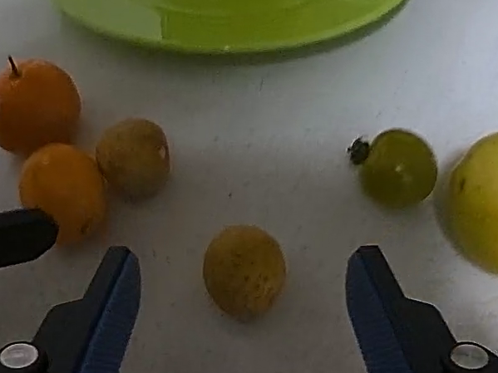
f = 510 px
Which of the small yellow fruit seen at (242, 262) or the orange seen at (61, 179) leaves more empty space between itself and the top of the image?
the small yellow fruit
If I tell someone standing where the camera is to look left of the small yellow fruit seen at (242, 262) to find the orange seen at (61, 179), is that correct advice?
yes
In standard image pixel coordinates, would the check x(the orange seen at (61, 179)) > x(the small yellow fruit seen at (242, 262)) pass?
no
